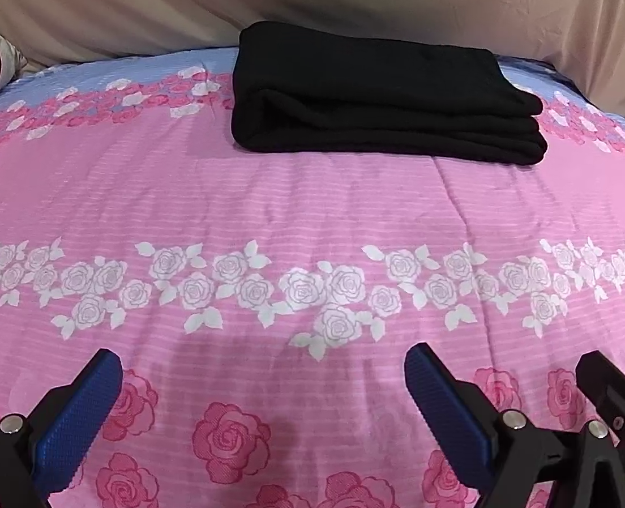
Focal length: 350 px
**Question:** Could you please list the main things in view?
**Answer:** Black cloth item, floral bedding, gripper fingers

**Question:** Which has the larger distance to the camera, point column 53, row 337 or point column 145, row 204?
**Answer:** point column 145, row 204

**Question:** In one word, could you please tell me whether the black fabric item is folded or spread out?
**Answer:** Folded

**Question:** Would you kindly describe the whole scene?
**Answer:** A neatly stacked black fabric item rests on a pink sheet decorated with white and dark pink roses. A beige surface runs along the back, with some blue fabric in front of it. Dark gripper fingers with blue pads reach in from the bottom of the view.

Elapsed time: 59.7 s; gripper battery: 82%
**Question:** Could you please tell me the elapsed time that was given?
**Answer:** 59.7 s

